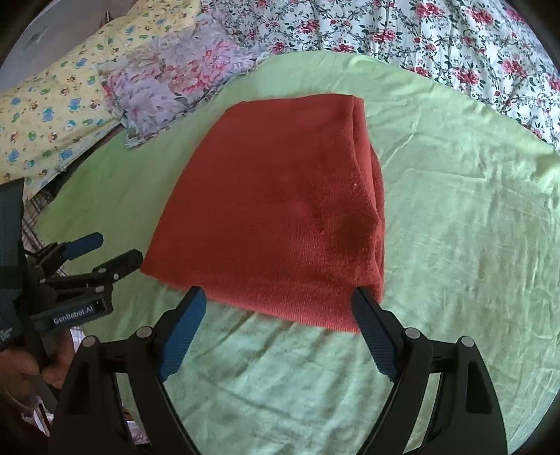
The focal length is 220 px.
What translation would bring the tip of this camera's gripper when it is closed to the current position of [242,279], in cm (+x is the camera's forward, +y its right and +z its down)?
(3.7, -3.0, 0.3)

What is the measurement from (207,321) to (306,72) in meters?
0.457

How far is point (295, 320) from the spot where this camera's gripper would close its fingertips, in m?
0.040

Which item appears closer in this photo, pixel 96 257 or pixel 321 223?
pixel 321 223

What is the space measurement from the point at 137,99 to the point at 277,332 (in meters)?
0.546

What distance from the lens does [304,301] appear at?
0.148 meters

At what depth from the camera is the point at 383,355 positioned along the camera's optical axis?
70 millimetres

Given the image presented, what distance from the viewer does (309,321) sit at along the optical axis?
0.475 ft

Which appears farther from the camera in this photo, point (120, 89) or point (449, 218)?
point (120, 89)

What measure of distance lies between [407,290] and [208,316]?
18.6 centimetres

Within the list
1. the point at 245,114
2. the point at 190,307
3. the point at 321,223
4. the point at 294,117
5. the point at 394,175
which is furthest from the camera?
the point at 245,114

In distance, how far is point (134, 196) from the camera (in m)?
0.314

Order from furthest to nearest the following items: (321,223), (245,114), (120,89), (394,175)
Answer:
(120,89) → (245,114) → (394,175) → (321,223)

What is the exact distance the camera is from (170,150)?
1.169 ft

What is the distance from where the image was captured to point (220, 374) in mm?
155

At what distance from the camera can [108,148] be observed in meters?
0.403

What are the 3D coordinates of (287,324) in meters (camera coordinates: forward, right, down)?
(0.169, 0.007, 0.080)

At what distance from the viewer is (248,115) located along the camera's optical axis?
286 mm

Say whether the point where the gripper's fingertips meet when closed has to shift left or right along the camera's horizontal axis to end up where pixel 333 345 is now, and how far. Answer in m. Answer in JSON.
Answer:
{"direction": "right", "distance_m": 0.044}

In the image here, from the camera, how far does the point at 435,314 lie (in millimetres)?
142

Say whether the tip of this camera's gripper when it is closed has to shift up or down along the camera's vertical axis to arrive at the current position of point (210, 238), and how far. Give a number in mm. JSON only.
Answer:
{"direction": "up", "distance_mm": 28}

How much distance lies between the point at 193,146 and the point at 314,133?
23.0cm

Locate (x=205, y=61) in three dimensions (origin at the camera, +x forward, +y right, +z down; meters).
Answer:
(0.376, -0.175, -0.403)

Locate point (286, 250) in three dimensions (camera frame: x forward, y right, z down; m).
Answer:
(0.170, 0.006, 0.017)

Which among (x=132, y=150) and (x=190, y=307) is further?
(x=132, y=150)

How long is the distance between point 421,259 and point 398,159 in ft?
0.433

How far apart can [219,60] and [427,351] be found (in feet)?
1.947
